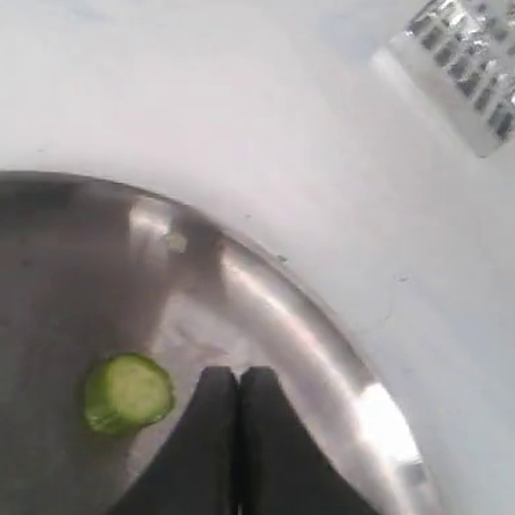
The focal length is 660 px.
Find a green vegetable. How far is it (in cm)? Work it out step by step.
Position in the image: (128, 390)
Endpoints: (83, 410), (168, 376)
Apparent span = sqrt((168 - 83)^2 + (410 - 376)^2) = 92 px
Real span ≈ 2.8 cm
Depth = focal length * real span / apparent span = 660 * 2.8 / 92 = 20.1 cm
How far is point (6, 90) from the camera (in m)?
0.236
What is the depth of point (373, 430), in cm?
25.1
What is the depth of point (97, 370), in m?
0.204
